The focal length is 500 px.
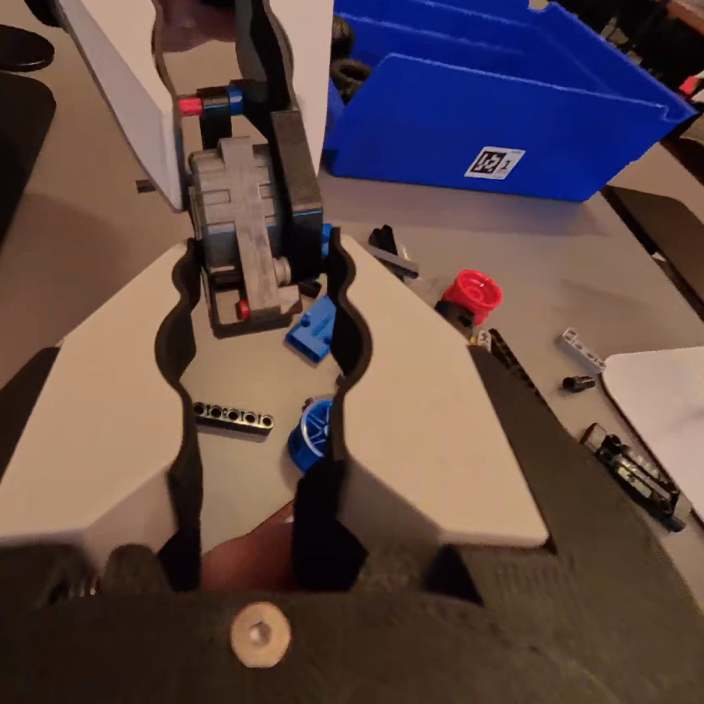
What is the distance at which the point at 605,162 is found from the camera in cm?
45.2

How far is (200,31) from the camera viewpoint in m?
0.177

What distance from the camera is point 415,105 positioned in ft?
1.098

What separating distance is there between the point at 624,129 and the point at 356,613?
46.5cm

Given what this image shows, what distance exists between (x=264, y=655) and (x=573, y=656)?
3.2 centimetres

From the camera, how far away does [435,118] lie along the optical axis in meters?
0.351

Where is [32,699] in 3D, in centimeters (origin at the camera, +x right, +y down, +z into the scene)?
(-2.9, 3.1, 4.5)

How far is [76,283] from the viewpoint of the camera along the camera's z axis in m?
0.237

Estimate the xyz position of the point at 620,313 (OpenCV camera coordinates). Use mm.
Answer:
(189, -35, 408)

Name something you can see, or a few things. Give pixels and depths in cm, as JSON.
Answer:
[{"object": "blue bin", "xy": [476, 93], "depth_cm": 34.0}, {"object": "assembly", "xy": [237, 228], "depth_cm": 11.6}, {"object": "black beam", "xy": [233, 417], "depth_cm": 23.1}]

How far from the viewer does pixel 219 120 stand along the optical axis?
0.134 meters

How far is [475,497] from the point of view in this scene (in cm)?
7.4

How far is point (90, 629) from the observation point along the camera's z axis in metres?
0.050
